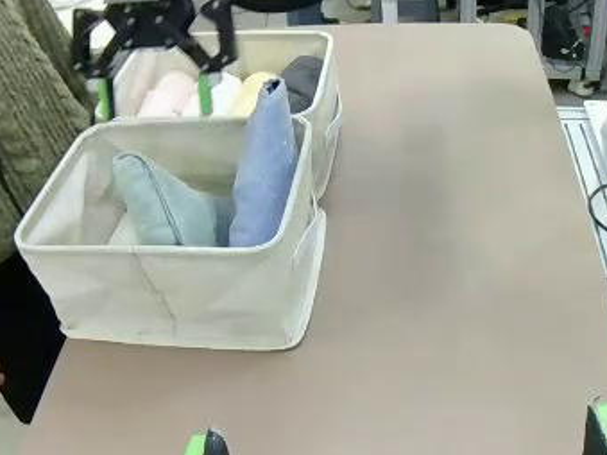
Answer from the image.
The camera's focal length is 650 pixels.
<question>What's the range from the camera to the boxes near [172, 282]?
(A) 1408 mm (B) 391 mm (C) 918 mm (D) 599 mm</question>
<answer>D</answer>
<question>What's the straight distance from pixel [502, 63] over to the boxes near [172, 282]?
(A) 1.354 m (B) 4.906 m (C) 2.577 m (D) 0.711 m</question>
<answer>D</answer>
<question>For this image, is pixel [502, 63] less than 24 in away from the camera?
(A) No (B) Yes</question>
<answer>A</answer>
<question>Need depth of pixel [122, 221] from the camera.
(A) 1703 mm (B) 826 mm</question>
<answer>B</answer>
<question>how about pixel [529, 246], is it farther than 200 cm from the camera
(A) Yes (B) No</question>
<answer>B</answer>
